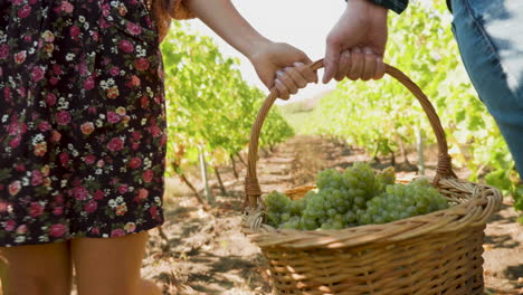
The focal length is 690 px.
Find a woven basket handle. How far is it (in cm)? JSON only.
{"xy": [393, 73], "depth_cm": 118.8}
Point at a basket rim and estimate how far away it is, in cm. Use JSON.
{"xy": [384, 232], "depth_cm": 96.4}
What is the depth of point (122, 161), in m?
1.174
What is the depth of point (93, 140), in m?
1.168
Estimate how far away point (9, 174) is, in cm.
114.4
